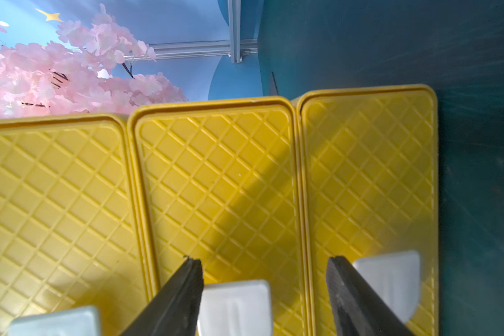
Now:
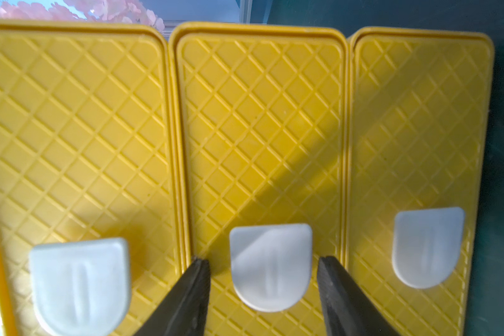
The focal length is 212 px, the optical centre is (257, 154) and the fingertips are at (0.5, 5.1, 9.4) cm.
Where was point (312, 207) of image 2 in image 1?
[274, 259]
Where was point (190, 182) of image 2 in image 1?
[156, 246]
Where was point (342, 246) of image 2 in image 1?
[307, 293]
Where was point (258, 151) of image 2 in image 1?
[218, 212]
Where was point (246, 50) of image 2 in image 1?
[199, 124]
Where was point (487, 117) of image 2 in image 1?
[438, 160]
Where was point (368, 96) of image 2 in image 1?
[318, 152]
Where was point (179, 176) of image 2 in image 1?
[144, 242]
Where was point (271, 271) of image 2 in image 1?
[234, 326]
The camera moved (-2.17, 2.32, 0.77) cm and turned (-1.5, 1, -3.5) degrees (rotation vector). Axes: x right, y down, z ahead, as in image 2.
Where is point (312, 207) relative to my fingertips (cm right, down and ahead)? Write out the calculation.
Match in image 1: (274, 259)
Lens distortion: small
Without the rotation = (274, 259) rotated by (1.5, -1, 3.5) degrees = (264, 253)
Disparity in x = 264 - 312 = -48 px
Pixels from centre = 264 - 257 = 7 px
Depth = (focal length * move right - pixels from centre * move ahead) / disparity = (212 * (-2.17) - 7 * 0.77) / (-48) = (-460.04 - 5.39) / (-48) = -465.43 / (-48) = 9.7 cm
Right of the camera = (x - centre x) * depth / focal length = (312 - 257) * 9.7 / 212 = 2.5 cm
Down from the camera = (y - centre y) * depth / focal length = (207 - 154) * 9.7 / 212 = 2.4 cm
Offset = (right, down, depth) - fingertips = (2.5, 2.4, 9.7) - (0.5, 5.1, 9.4) = (2.0, -2.7, 0.3) cm
Would the fingertips close on that exact spot? no
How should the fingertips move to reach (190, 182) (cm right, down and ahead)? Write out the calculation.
Match in image 1: (156, 246)
Lens distortion: small
Without the rotation = (156, 246) rotated by (1.5, -1, 3.5) degrees = (147, 234)
Disparity in y = 234 - 182 = 52 px
Pixels from centre = 234 - 154 = 80 px
Depth = (focal length * move down - pixels from centre * move ahead) / disparity = (212 * 2.32 - 80 * 0.77) / 52 = (491.84 - 61.6) / 52 = 430.24 / 52 = 8.3 cm
Right of the camera = (x - centre x) * depth / focal length = (190 - 257) * 8.3 / 212 = -2.6 cm
Down from the camera = (y - centre y) * depth / focal length = (182 - 154) * 8.3 / 212 = 1.1 cm
Offset = (right, down, depth) - fingertips = (-2.6, 1.1, 8.3) - (0.5, 5.1, 9.4) = (-3.1, -4.0, -1.1) cm
Would the fingertips close on that exact spot? no
